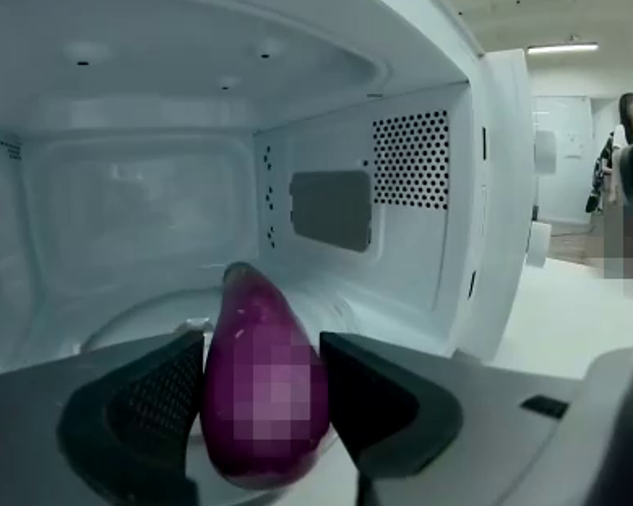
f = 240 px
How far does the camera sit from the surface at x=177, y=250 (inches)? 11 inches.
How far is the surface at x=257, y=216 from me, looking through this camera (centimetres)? 35 centimetres.
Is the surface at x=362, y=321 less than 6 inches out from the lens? No.
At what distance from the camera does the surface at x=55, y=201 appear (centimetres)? 16 centimetres.
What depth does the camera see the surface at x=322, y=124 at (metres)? 0.23 metres.
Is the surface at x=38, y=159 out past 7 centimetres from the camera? Yes.
